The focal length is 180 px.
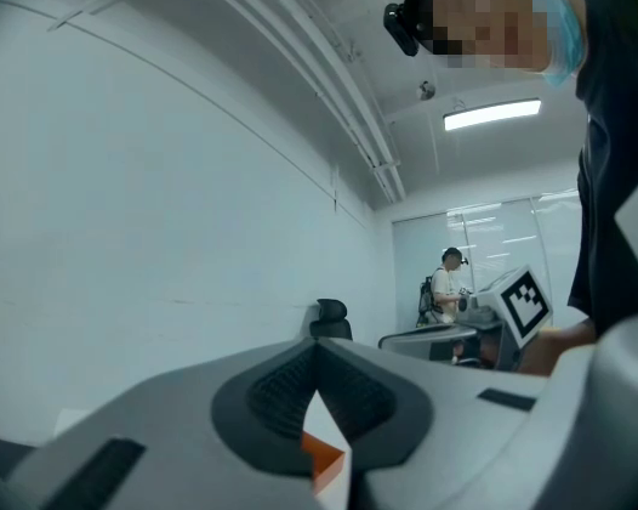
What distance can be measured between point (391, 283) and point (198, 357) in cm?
251.3

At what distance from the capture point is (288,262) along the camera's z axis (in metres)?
1.199

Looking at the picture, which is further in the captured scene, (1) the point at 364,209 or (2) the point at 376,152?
(1) the point at 364,209

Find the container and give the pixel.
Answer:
(323,457)

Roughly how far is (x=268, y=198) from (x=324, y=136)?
4.562 ft

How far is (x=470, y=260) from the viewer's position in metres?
2.076

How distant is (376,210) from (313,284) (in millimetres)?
2158

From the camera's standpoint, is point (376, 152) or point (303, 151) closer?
point (303, 151)

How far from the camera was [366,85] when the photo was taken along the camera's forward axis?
1470 millimetres

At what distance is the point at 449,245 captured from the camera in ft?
7.489

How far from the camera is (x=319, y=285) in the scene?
1.456m

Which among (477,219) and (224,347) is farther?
(477,219)

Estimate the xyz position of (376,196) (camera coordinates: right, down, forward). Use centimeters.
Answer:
(102.3, -104.0, 306.6)

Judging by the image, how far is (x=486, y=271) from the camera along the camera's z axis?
1922 millimetres

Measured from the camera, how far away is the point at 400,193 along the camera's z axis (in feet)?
8.646

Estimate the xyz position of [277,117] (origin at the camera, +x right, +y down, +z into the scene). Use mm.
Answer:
(-351, -1160, 1292)

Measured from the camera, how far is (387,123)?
2.271 meters

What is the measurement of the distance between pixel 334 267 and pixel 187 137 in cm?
144.9
